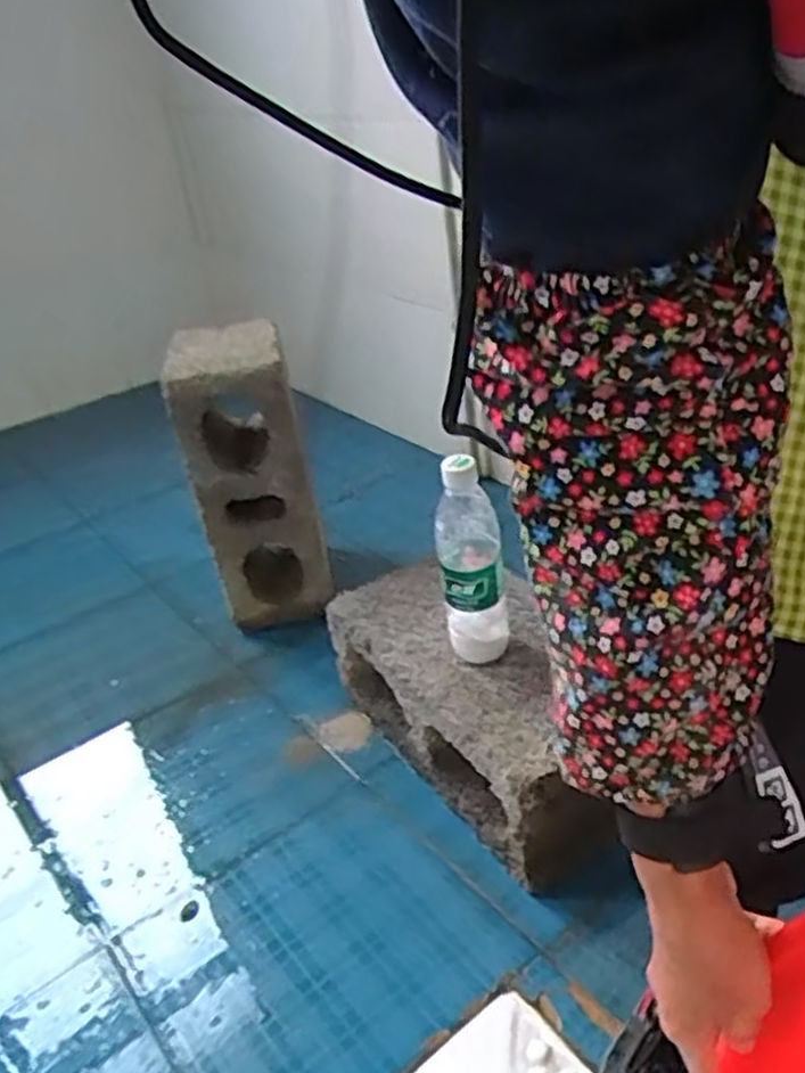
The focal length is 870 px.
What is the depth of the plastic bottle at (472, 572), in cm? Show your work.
Edges: (458, 453), (481, 666)
Physical size ≈ 21.3 cm
Size in the image = √((481 − 458)² + (666 − 453)²) = 214 px
Depth = focal length × physical size / size in the image = 870 × 21.3 / 214 = 86.6 cm
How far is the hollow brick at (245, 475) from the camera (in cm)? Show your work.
Edges: (211, 326), (279, 626)
Physical size ≈ 42.4 cm
Size in the image = √((279 − 211)² + (626 − 326)²) = 308 px
Depth = focal length × physical size / size in the image = 870 × 42.4 / 308 = 119.8 cm
